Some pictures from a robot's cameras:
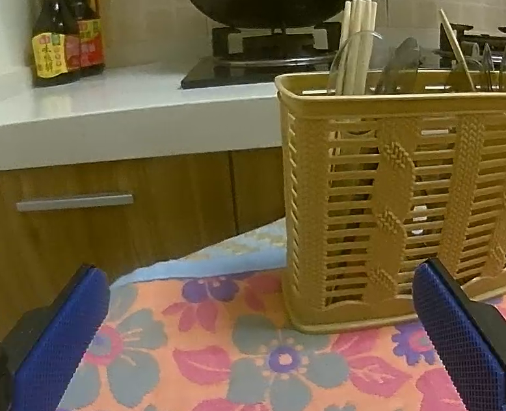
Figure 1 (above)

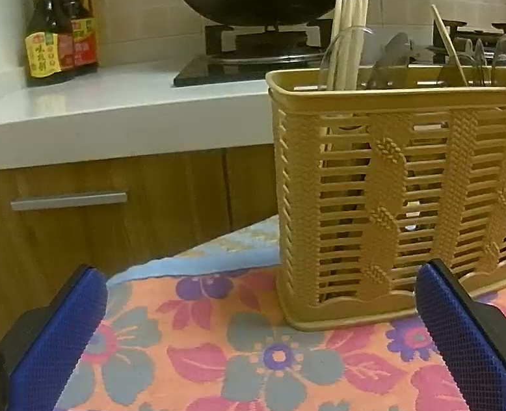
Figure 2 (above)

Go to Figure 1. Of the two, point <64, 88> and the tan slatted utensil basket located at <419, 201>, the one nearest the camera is the tan slatted utensil basket located at <419, 201>.
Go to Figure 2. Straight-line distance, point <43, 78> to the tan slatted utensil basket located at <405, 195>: 0.70 metres.
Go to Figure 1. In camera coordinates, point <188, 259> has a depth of 0.32 metres.
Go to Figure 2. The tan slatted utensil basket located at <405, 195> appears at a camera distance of 0.20 metres.
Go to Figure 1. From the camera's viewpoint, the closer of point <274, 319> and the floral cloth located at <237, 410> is the floral cloth located at <237, 410>.
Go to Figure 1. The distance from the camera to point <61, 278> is 0.46 metres.
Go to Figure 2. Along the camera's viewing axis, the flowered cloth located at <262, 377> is 0.21 metres out.
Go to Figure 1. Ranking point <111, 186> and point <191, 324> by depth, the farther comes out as point <111, 186>.
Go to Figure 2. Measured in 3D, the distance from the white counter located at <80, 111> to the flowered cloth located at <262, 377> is 0.30 metres.
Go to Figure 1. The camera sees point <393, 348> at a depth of 0.22 metres.
